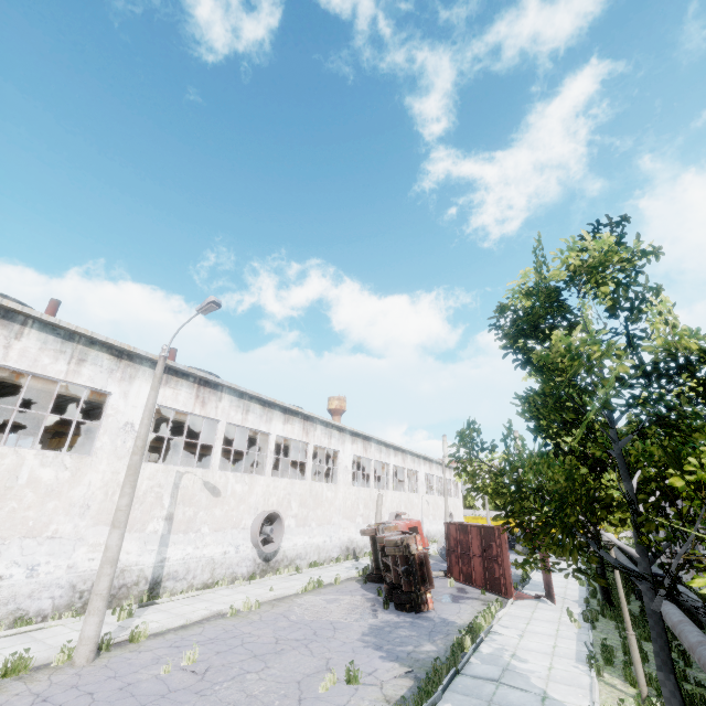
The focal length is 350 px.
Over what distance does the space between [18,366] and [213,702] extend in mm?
12285

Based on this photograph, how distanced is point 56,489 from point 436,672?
45.1ft

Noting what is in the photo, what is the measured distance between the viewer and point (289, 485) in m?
23.2

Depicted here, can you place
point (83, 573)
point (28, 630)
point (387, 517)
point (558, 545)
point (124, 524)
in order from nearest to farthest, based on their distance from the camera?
point (558, 545), point (124, 524), point (28, 630), point (83, 573), point (387, 517)

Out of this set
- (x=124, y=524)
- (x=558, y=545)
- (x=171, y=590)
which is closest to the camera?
(x=558, y=545)

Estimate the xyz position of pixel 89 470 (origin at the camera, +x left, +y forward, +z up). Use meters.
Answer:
(10.26, 13.77, -4.58)

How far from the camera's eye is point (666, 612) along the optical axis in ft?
35.6

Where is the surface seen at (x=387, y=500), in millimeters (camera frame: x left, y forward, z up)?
(-3424, 34781, -14510)

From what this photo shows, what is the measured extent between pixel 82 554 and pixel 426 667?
12586 millimetres

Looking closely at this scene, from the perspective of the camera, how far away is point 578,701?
8.05m

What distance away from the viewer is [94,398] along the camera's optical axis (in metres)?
16.9

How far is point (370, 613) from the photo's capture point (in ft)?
46.1

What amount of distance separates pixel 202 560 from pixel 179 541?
1.76 m

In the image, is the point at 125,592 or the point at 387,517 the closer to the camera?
the point at 125,592

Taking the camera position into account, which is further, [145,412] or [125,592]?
[125,592]

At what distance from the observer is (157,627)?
37.4 feet

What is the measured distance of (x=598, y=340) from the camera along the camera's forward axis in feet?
19.6

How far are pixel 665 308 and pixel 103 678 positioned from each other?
1387 cm

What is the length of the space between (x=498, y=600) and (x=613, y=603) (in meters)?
4.75

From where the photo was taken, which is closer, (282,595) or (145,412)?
(145,412)

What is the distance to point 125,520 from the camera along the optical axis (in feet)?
34.1

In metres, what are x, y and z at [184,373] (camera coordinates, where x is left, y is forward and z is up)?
(8.61, 18.06, -1.04)

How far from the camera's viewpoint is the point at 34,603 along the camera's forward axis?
1176 centimetres
